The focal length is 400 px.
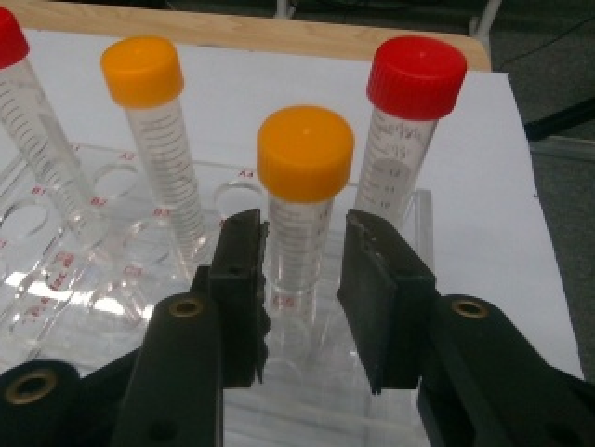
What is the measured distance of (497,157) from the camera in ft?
0.858

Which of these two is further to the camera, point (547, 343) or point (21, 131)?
point (547, 343)

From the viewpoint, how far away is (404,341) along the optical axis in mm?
76

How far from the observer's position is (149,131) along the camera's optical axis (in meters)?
0.112

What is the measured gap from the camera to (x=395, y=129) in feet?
0.325

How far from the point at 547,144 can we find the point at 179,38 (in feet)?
3.747

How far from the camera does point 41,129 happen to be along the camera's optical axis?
4.96 inches

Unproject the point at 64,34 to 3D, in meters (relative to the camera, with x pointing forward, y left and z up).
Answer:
(0.343, 0.209, 0.170)

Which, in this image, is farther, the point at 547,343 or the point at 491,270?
the point at 491,270

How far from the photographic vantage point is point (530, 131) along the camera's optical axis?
117.3cm

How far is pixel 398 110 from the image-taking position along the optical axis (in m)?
0.094

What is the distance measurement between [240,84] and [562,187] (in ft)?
3.625

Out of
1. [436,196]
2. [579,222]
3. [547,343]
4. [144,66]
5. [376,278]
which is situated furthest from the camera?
[579,222]

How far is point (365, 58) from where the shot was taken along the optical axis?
361mm

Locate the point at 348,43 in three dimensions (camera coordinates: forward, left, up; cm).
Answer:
(37.7, -4.6, 16.6)

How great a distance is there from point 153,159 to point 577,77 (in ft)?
5.509
